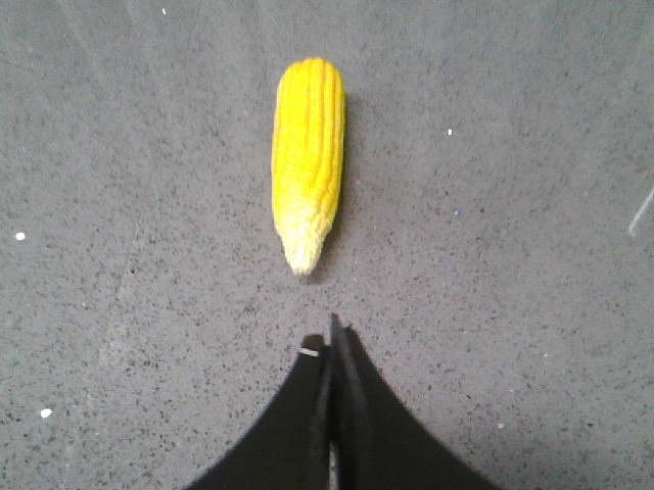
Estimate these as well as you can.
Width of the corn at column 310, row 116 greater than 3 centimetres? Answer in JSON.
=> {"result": true}
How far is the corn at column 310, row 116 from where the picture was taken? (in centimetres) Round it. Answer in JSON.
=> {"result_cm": 34}
